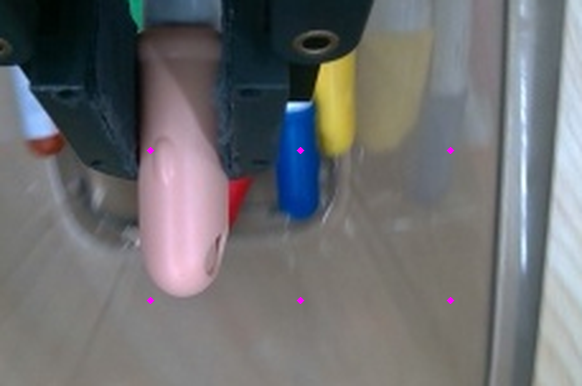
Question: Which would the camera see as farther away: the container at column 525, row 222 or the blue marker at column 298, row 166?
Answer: The blue marker, I'd say.

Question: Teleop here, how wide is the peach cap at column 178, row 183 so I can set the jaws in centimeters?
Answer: Just about 1.5 cm.

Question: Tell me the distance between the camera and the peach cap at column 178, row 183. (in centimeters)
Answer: 10.3 cm from the camera.

